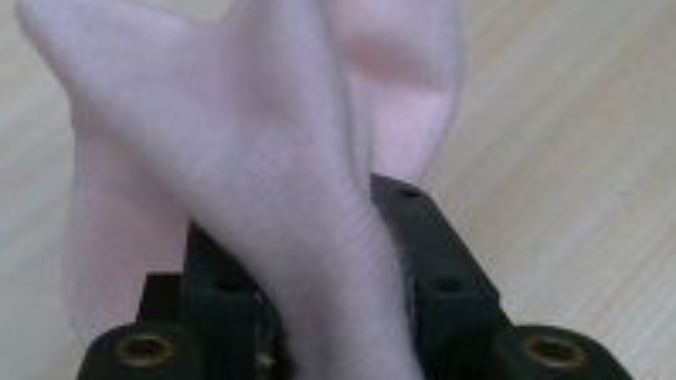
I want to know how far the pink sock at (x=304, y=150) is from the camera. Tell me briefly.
0.086 meters from the camera.
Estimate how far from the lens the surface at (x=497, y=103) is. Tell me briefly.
Maybe 0.198 meters.
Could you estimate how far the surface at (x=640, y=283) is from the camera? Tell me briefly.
0.187 meters, roughly.
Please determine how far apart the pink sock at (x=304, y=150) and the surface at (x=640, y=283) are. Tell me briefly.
roughly 0.130 meters
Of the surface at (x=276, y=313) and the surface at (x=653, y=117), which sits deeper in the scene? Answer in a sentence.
The surface at (x=653, y=117) is deeper.
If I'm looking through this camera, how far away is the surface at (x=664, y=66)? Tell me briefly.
0.210 meters from the camera.
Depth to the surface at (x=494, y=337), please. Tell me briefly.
Maybe 0.076 meters.
